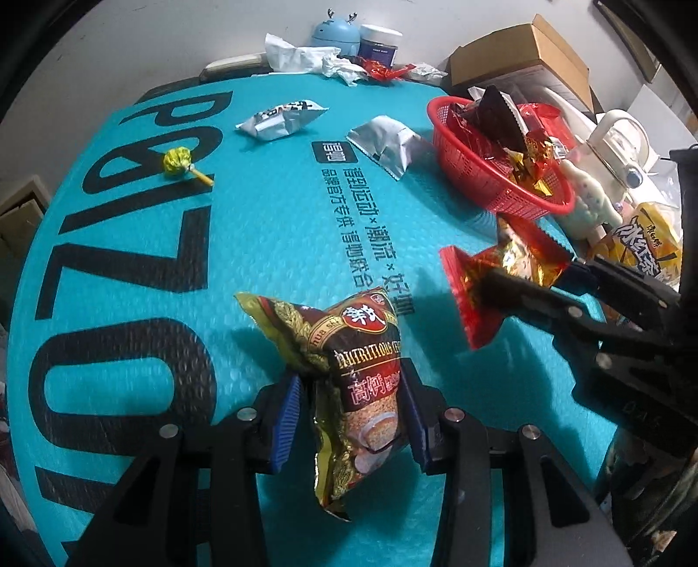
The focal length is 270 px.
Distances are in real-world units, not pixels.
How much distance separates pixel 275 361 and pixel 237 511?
9.8 cm

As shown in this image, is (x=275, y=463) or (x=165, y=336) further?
(x=165, y=336)

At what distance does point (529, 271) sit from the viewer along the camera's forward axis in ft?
0.38

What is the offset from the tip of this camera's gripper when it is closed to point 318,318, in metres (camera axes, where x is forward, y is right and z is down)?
(-0.034, -0.010, -0.026)

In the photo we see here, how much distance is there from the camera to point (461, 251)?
12.3 cm

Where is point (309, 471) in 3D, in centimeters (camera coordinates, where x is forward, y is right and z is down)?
(11.4, -1.9, 8.9)

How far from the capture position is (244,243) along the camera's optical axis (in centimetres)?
16.4

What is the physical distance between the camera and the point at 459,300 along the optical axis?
12.2 centimetres

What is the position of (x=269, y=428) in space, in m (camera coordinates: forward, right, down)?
(0.072, -0.024, 0.041)

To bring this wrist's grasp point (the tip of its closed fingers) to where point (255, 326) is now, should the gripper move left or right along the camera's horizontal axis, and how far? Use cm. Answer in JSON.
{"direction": "left", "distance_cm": 5.1}

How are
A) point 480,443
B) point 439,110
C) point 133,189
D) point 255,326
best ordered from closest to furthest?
1. point 480,443
2. point 255,326
3. point 133,189
4. point 439,110

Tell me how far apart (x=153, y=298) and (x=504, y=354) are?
0.781 feet

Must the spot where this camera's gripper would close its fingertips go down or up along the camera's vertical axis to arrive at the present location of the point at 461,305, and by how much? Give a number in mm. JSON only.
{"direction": "up", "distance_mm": 30}

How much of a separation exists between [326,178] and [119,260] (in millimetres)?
175

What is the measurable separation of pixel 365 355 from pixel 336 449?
37 millimetres

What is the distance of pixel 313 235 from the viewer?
0.18 meters

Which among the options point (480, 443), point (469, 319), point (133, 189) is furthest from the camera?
point (133, 189)

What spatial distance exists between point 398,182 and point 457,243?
0.247 feet

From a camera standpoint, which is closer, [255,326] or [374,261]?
[255,326]

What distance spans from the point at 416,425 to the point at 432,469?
1.7cm

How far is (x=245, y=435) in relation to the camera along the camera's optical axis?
68 millimetres

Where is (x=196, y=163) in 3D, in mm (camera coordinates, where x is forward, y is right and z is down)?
(192, -135, -118)

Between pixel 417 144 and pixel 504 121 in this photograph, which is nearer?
pixel 504 121

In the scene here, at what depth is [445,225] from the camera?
20.6cm

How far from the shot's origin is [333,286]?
16.2 cm

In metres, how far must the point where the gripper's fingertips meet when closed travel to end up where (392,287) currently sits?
0.06

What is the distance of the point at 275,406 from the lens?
0.08 m
